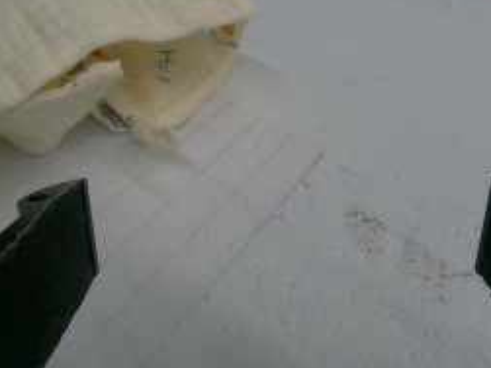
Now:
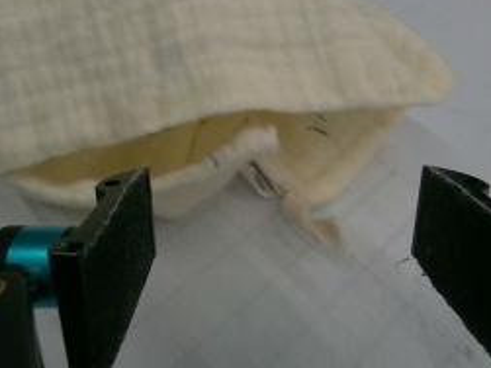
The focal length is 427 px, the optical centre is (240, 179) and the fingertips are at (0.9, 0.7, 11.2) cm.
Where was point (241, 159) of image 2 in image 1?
[94, 80]
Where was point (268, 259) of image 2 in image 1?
[122, 175]
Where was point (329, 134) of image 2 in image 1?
[171, 80]
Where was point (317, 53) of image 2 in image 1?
[155, 4]
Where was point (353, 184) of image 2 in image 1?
[194, 115]
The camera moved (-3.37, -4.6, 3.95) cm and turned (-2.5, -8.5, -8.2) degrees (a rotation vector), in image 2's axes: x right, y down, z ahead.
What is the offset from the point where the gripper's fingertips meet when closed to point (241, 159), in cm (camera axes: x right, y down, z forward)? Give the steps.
In image 1: (94, 80)
Lens distortion: small
With the camera's turn undone = (94, 80) rotated by (2.5, 8.5, 8.2) degrees = (177, 49)
Parallax in y = 49 − 159 = -110 px
Pixels from centre = 49 − 179 = -130 px
Depth = (focal length × move down − pixels from centre × move ahead) ÷ parallax = (427 × (-4.6) − (-130) × 3.95) ÷ (-110) = (-1964.2 − (-513.5)) ÷ (-110) = -1450.7 ÷ (-110) = 13.2 cm
Right of the camera = (x − centre x) × depth ÷ focal length = (241 − 240) × 13.2 ÷ 427 = 0.0 cm
Down from the camera = (y − centre y) × depth ÷ focal length = (159 − 179) × 13.2 ÷ 427 = -0.6 cm
Offset = (right, down, depth) − fingertips = (0.0, -0.6, 13.2) − (0.9, 0.7, 11.2) = (-0.9, -1.3, 2.0) cm
Would closing now pinch that exact spot? no
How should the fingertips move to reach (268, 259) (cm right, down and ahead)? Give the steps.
In image 1: (122, 175)
Lens distortion: small
With the camera's turn undone = (122, 175) rotated by (2.5, 8.5, 8.2) degrees = (191, 145)
Parallax in y = 145 − 259 = -114 px
Pixels from centre = 145 − 179 = -34 px
Depth = (focal length × move down − pixels from centre × move ahead) ÷ parallax = (427 × (-4.6) − (-34) × 3.95) ÷ (-114) = (-1964.2 − (-134.3)) ÷ (-114) = -1829.9 ÷ (-114) = 16.1 cm
Right of the camera = (x − centre x) × depth ÷ focal length = (268 − 240) × 16.1 ÷ 427 = 1.1 cm
Down from the camera = (y − centre y) × depth ÷ focal length = (259 − 179) × 16.1 ÷ 427 = 3.0 cm
Offset = (right, down, depth) − fingertips = (1.1, 3.0, 16.1) − (0.9, 0.7, 11.2) = (0.2, 2.3, 4.9) cm
Would closing now pinch that exact spot? no
